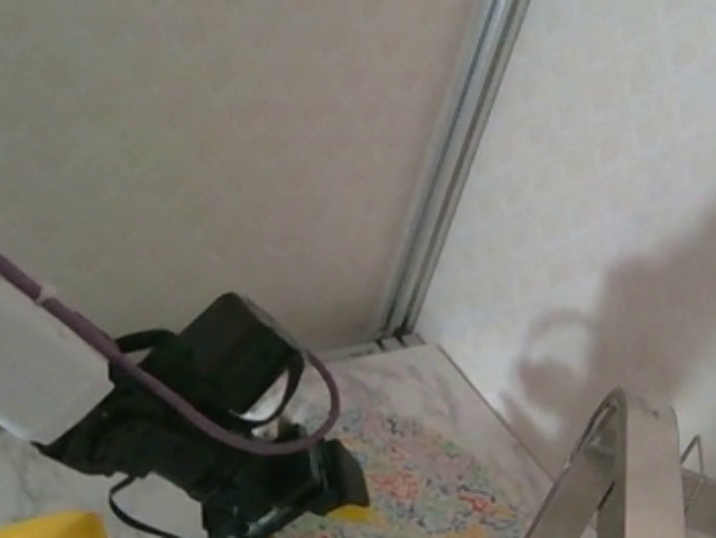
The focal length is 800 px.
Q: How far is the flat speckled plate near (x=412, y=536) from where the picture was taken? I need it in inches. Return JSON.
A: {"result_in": 27.5}
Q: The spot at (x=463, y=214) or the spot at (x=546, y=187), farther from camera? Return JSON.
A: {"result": "spot at (x=463, y=214)"}
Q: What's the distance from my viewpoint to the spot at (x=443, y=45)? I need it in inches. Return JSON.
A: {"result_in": 31.7}
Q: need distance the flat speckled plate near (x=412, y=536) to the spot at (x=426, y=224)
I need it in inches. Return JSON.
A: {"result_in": 14.3}
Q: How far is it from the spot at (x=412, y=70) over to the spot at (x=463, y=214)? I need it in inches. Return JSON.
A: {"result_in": 7.2}
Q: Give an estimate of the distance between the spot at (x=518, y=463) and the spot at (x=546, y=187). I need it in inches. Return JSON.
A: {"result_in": 11.3}
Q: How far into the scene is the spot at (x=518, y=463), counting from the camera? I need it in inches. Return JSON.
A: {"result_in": 32.3}
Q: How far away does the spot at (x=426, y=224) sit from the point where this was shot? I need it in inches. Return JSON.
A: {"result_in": 36.3}
